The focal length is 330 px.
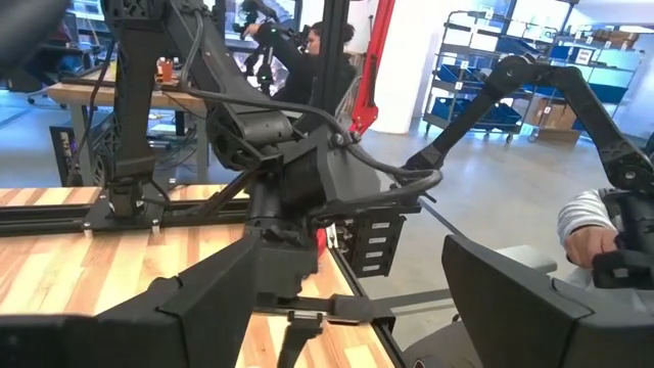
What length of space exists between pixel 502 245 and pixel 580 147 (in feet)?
13.813

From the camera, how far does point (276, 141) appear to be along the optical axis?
32.2 centimetres

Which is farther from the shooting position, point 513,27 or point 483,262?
point 513,27

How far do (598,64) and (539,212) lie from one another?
3641 millimetres

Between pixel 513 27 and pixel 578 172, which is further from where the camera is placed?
pixel 513 27

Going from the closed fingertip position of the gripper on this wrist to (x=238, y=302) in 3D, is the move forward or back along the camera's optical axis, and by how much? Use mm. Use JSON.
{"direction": "back", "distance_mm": 26}

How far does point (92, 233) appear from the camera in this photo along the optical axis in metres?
0.581

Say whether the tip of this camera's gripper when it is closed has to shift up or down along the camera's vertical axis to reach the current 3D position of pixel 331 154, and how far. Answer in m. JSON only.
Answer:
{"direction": "up", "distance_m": 0.044}

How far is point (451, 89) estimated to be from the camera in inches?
193.89

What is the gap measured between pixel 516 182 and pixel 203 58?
4.039 m

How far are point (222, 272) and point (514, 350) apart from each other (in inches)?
2.69

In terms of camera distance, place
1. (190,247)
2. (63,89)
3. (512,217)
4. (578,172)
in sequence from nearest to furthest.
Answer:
1. (190,247)
2. (63,89)
3. (512,217)
4. (578,172)

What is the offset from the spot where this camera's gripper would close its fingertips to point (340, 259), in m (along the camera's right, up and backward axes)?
(0.012, -0.115, -0.508)

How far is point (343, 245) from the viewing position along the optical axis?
0.819 m

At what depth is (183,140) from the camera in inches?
122.04

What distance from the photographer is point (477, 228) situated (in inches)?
103.20

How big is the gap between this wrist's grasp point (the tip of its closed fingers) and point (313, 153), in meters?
0.169

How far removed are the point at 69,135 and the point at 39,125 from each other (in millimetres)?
1674

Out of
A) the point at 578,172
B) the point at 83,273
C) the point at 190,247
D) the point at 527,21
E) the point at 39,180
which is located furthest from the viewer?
the point at 527,21

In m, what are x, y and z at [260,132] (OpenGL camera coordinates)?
(-0.065, 0.051, -0.311)

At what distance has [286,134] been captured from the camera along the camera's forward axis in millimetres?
331

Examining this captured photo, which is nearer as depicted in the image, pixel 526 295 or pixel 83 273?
pixel 526 295

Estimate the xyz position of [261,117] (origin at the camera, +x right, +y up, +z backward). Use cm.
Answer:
(-6.6, 6.8, -32.3)

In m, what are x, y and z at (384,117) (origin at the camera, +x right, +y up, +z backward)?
(0.770, 0.972, -4.589)

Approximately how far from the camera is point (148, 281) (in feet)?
1.643

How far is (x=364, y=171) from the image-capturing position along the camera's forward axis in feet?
0.900

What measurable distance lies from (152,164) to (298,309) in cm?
44.0
